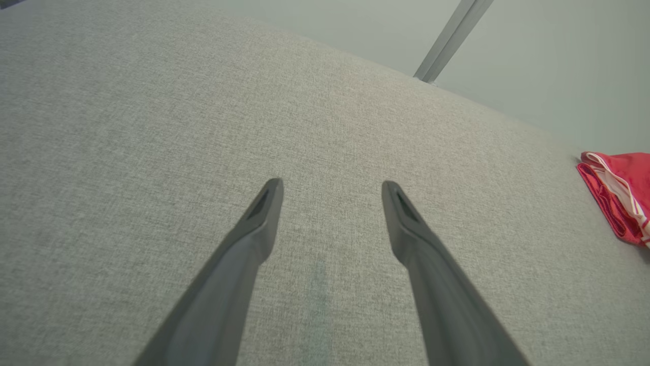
distance camera to pixel x=99, y=23: 21.8 cm
real distance pixel x=310, y=50 to pixel x=126, y=162: 22.8 cm
camera range to pixel x=527, y=351: 15.9 cm
camera-to-pixel x=520, y=169 distance: 28.1 cm
range to pixel x=126, y=162: 14.8 cm
greater camera distance (pixel x=523, y=193, pixel x=482, y=117): pixel x=482, y=117
pixel x=310, y=50 depth from viewpoint: 29.5 cm
pixel x=523, y=193 distance from pixel x=520, y=169: 4.1 cm
